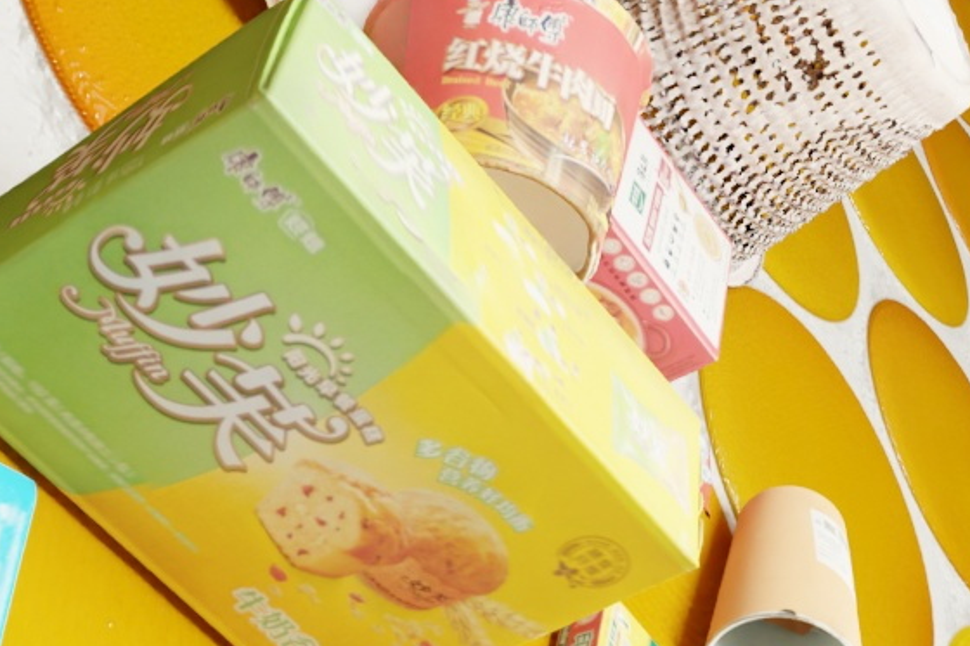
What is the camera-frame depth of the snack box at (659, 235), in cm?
88.8
